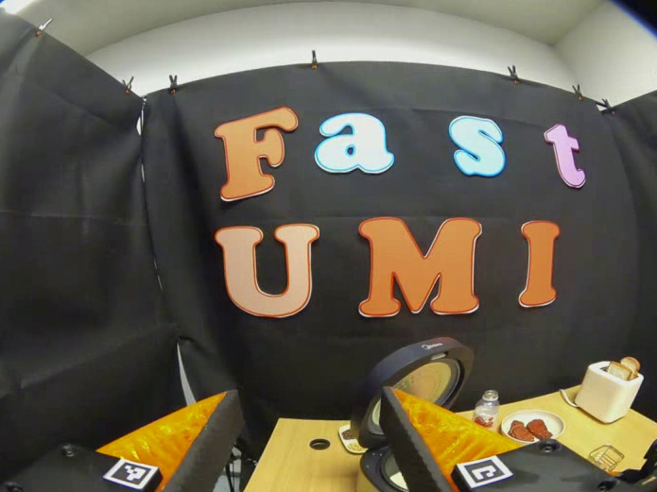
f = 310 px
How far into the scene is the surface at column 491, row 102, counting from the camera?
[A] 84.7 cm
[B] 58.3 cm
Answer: [A]
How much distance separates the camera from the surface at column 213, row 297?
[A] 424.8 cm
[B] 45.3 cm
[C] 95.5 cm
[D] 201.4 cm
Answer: [C]
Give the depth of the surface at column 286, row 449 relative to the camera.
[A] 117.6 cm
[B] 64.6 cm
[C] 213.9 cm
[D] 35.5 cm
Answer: [B]
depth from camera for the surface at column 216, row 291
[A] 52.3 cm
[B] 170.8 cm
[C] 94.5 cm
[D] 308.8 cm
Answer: [C]
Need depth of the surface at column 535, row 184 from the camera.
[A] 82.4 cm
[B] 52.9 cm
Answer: [A]
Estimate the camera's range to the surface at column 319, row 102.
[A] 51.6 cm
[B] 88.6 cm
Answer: [B]
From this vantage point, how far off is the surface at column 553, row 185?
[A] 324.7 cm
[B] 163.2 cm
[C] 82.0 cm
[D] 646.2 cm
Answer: [C]
